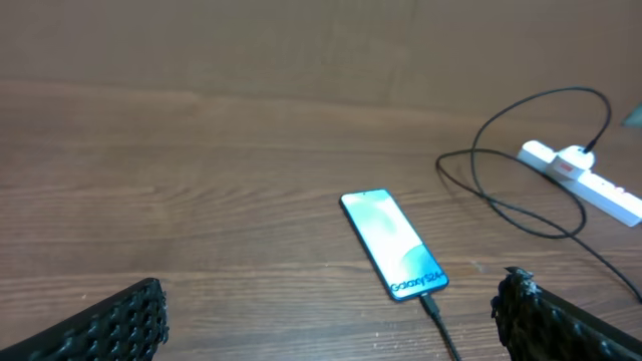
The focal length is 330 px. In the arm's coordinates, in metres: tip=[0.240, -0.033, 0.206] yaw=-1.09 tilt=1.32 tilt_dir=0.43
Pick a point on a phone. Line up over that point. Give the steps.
Phone: at (394, 244)
Spot straight below the gripper: below the picture
Offset right in the picture ≈ 0.132 m
Offset up in the picture ≈ 0.199 m
Picture right, in the arm's axes = (cos(yaw), sin(yaw)) = (cos(-1.09), sin(-1.09)) = (0.462, -0.887)
Picture up, in the arm's axes = (-sin(yaw), cos(yaw)) = (0.887, 0.462)
Move = offset right × picture right + offset up × picture up = 0.132 × (0.462, -0.887) + 0.199 × (0.887, 0.462) = (0.237, -0.025) m
New position = tip + move = (0.240, -0.033) + (0.237, -0.025) = (0.477, -0.058) m
Distance to move = √(0.237² + (-0.025)²) = 0.238 m
Lined up before moving (within 0.02 m)? 0.238 ≥ 0.02, so no
